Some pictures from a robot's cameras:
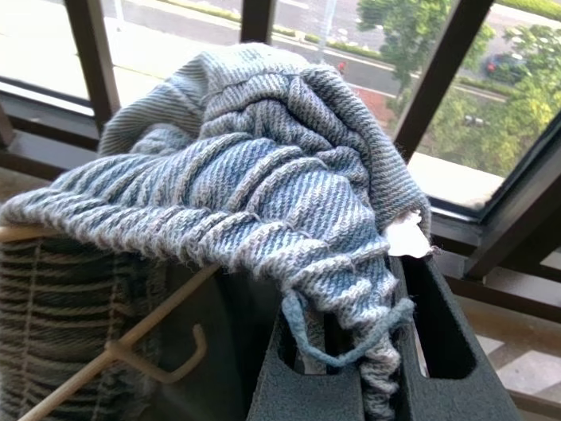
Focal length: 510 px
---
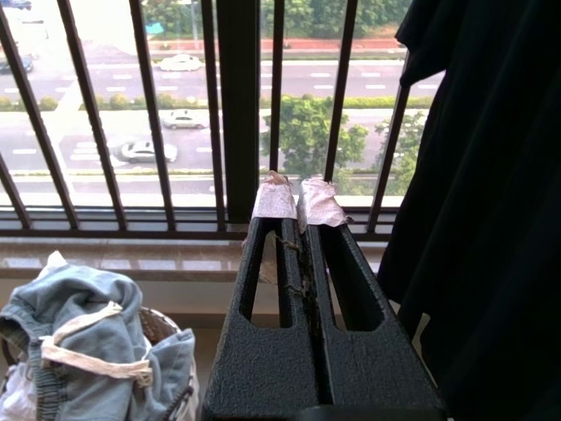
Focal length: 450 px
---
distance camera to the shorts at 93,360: 77.2cm
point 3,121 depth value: 96.0cm
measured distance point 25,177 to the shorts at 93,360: 55.6cm
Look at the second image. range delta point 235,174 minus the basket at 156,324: 14.7cm
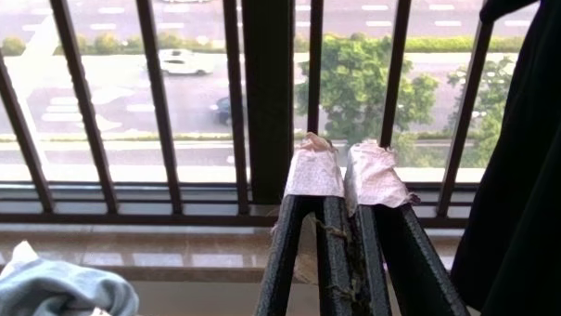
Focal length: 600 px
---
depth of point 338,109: 105.3cm
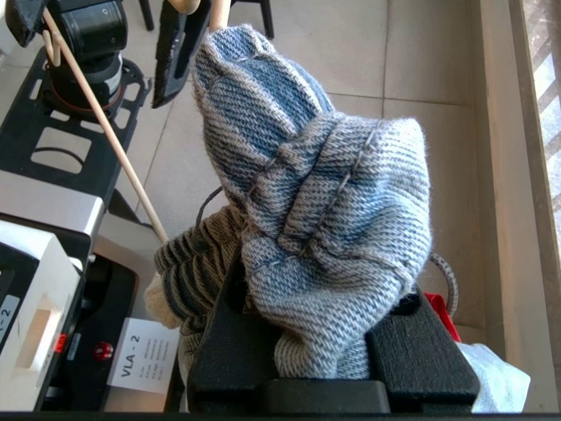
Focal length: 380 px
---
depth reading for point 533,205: 66.4cm
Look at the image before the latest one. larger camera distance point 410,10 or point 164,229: point 164,229
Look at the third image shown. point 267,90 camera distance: 102.4cm
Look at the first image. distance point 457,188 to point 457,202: 2.7cm
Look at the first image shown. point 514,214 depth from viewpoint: 46.1cm
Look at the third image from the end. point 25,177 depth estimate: 108.4cm
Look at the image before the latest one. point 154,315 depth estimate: 129.4cm
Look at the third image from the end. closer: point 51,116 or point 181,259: point 51,116
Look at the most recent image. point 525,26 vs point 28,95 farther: point 525,26
